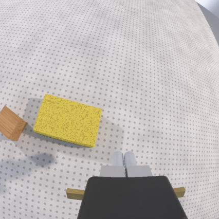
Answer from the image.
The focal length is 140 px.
- which closer to hand, the sponge at 68,120 or the cube at 9,124: the sponge
